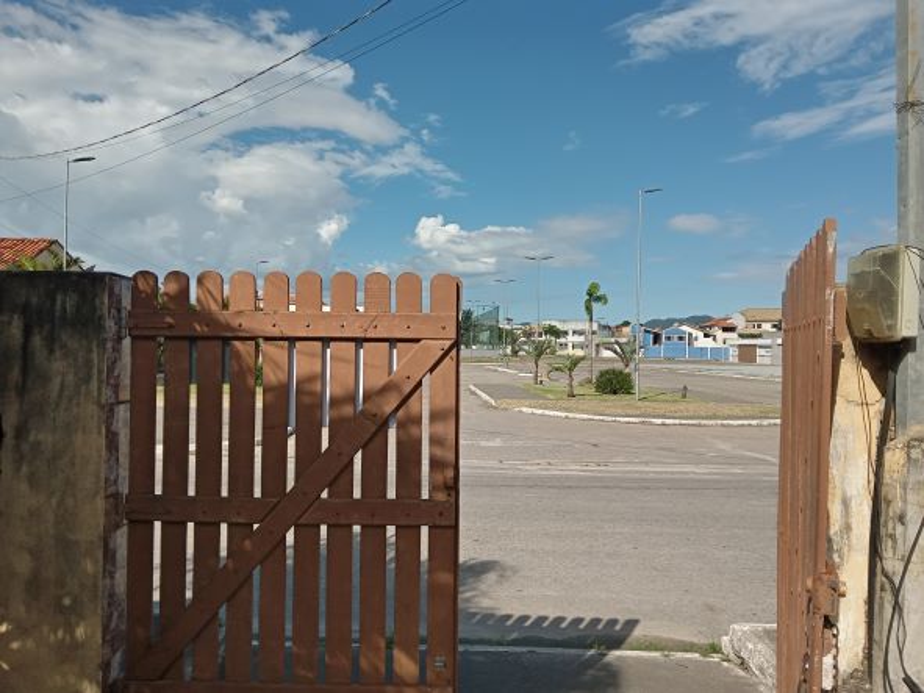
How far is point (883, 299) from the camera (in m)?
2.799
